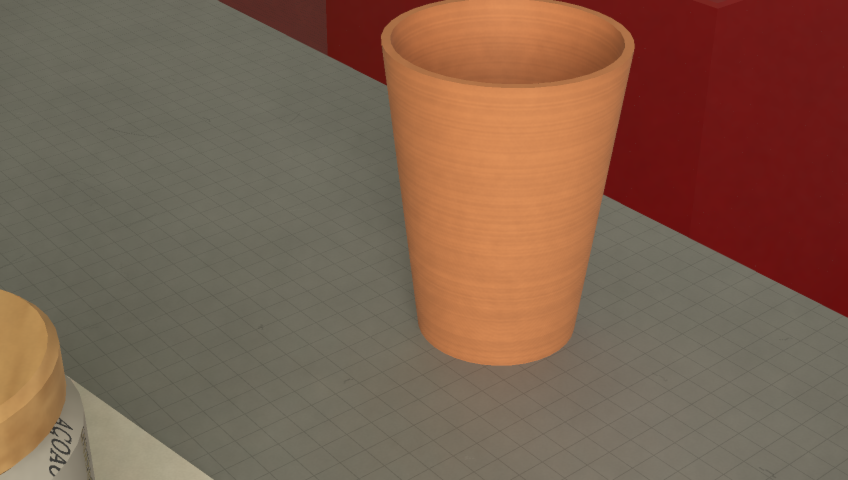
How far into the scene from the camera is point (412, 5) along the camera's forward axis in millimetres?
1775

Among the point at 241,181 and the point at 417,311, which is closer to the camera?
the point at 417,311

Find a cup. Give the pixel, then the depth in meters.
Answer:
[502, 165], 0.390 meters

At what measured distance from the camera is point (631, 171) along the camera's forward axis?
5.050ft

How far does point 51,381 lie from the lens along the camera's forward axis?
256mm

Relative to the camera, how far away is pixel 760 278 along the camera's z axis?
48.9 cm

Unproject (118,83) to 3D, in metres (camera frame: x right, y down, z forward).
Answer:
(-0.155, -0.079, 0.649)

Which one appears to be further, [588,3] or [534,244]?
[588,3]

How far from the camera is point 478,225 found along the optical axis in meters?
0.41

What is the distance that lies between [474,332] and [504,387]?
2.1cm

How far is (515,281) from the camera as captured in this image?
41.7 centimetres

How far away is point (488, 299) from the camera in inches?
16.62

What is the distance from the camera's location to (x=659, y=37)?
1.44 metres

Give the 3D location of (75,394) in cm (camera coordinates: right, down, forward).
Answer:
(-7.6, 3.4, 27.8)

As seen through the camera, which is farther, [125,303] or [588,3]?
[588,3]

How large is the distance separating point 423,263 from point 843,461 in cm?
14.7

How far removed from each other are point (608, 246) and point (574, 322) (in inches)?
2.63

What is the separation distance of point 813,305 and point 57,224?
299 millimetres
